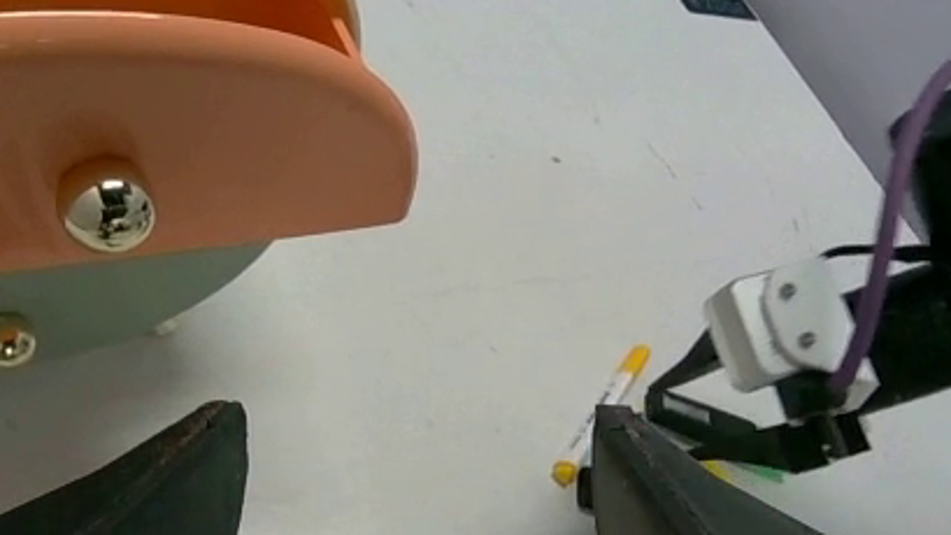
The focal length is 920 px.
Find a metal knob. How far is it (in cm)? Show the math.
Position in the image: (110, 208)
Edges: (63, 214), (154, 214)
Size in the image = 154 - 63 = 91 px
Physical size ≈ 2.0 cm
Distance from the camera = focal length * physical size / size in the image = 920 * 2.0 / 91 = 20.2 cm
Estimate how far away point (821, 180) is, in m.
0.814
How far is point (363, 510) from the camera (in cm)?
43.9
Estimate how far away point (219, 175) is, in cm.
23.9
